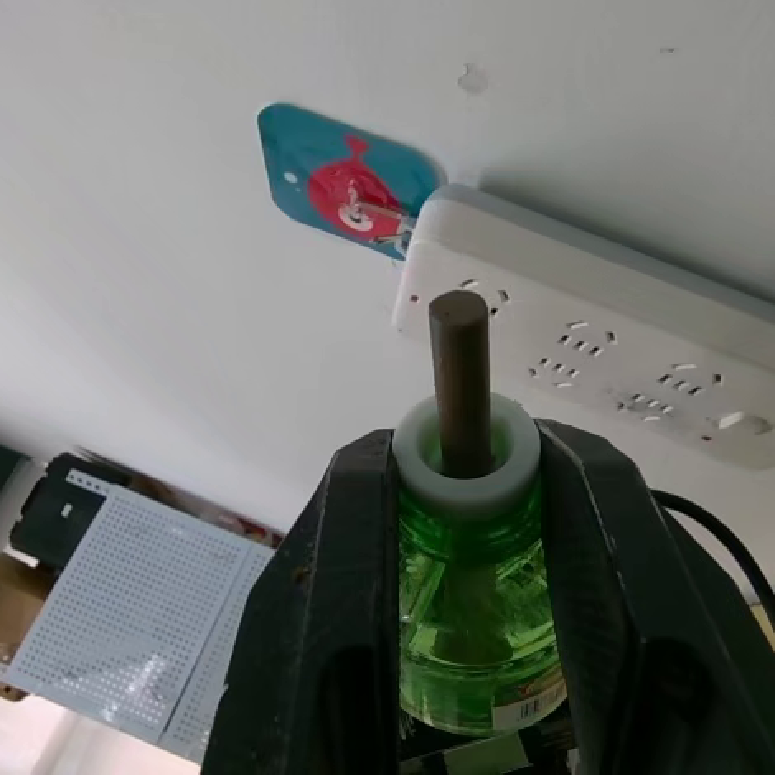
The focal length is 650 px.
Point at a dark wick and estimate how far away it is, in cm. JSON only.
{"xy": [459, 370], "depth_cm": 8.0}
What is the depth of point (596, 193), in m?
0.217
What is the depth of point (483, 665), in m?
0.097
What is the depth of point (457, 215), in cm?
21.5
